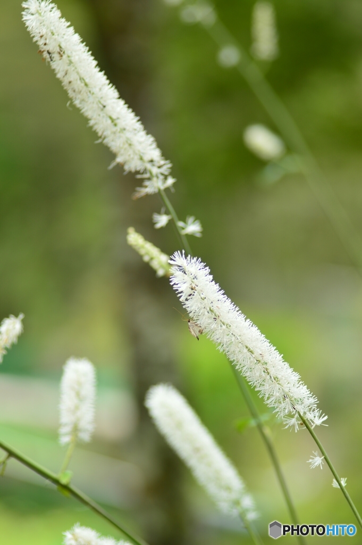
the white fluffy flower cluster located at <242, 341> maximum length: 11.5 cm
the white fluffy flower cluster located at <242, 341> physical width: 2.1 cm
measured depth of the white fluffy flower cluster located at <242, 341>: 34.1 cm
